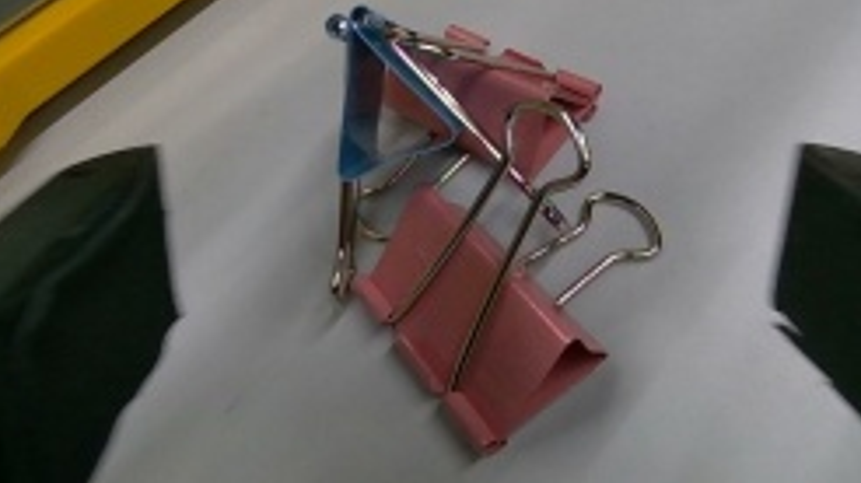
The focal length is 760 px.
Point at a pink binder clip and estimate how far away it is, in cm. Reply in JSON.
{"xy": [495, 351], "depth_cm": 12.9}
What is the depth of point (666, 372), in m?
0.135
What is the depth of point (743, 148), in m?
0.160
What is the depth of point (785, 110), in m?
0.164
